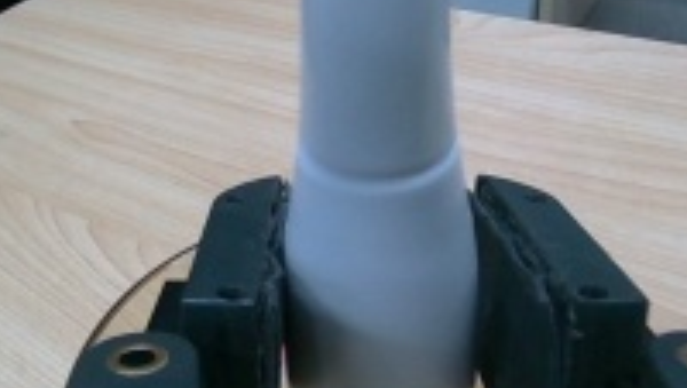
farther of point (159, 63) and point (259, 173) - Point (159, 63).
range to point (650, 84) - 35.0 centimetres.
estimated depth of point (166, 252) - 29.1 centimetres.
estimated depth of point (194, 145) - 34.7 centimetres.
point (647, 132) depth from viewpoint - 32.1 centimetres.
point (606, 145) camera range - 31.7 centimetres.
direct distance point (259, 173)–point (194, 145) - 4.2 centimetres.
